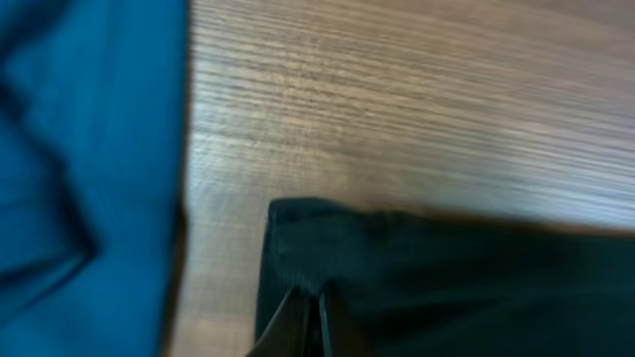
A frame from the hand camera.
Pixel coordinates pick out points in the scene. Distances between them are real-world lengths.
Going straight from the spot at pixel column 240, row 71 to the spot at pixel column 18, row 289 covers 9.9 cm.
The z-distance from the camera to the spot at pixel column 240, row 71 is 12.1 cm.
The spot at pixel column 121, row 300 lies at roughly 10.9 cm from the camera.
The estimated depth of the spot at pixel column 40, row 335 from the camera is 10.2 cm.
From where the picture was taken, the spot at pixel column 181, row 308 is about 12.0 cm away.
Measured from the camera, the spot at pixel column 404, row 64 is 12.8 cm away.
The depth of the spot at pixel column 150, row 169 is 11.1 cm.
